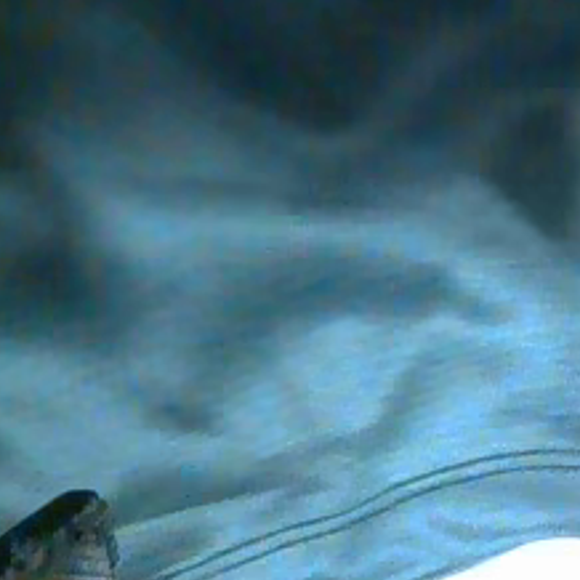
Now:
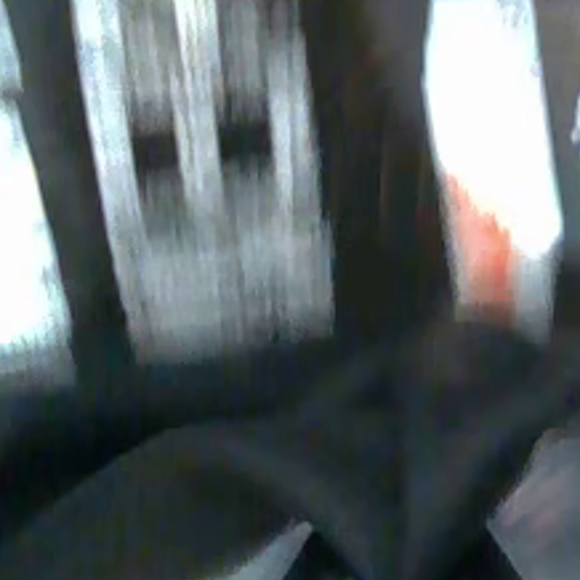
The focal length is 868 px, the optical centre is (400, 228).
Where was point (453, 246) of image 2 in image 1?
out of view
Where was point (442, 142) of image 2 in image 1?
out of view
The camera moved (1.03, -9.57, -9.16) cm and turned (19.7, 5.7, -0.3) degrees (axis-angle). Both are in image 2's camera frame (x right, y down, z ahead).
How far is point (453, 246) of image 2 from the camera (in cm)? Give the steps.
Same point in image 1: out of view, so can't triangulate
Estimated depth ~ 22.3 cm
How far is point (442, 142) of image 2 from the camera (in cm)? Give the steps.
Same point in image 1: out of view, so can't triangulate
Estimated depth ~ 22.1 cm
